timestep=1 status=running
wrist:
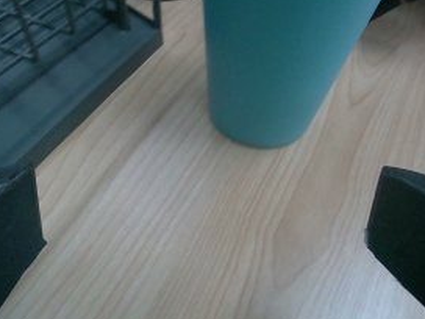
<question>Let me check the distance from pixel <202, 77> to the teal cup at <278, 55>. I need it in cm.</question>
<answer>It comes to 9.3 centimeters.</answer>
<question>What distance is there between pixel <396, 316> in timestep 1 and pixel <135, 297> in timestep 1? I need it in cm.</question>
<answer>Somewhere around 10.4 centimeters.</answer>
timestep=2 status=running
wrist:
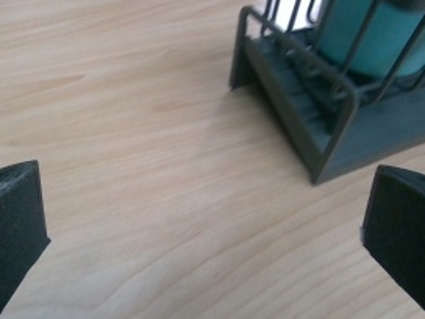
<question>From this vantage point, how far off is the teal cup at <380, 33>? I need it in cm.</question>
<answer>About 18.6 centimeters.</answer>
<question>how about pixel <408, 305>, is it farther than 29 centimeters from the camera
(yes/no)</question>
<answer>No</answer>
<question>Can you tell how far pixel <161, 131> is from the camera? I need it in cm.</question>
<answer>Pixel <161, 131> sits about 20.8 centimeters away.</answer>
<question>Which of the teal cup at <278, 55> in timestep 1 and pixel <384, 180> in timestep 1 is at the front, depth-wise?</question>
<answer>That's pixel <384, 180> in timestep 1.</answer>
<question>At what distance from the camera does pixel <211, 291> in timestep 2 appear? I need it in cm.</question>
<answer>The depth is 14.8 centimeters.</answer>
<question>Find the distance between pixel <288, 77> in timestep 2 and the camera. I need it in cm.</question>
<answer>Around 21.1 centimeters.</answer>
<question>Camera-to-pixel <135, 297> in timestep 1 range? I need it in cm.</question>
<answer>Somewhere near 13.7 centimeters.</answer>
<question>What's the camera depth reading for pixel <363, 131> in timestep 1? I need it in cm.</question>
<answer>Looks like 20.4 centimeters.</answer>
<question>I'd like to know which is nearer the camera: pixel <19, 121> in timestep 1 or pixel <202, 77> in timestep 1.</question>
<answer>Pixel <19, 121> in timestep 1 is closer.</answer>
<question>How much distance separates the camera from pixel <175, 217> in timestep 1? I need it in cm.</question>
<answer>Close to 16.1 centimeters.</answer>
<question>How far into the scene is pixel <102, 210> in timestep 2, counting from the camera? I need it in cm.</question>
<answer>I'd estimate 16.6 centimeters.</answer>
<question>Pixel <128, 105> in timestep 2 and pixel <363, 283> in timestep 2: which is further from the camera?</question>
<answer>I'd go with pixel <128, 105> in timestep 2.</answer>
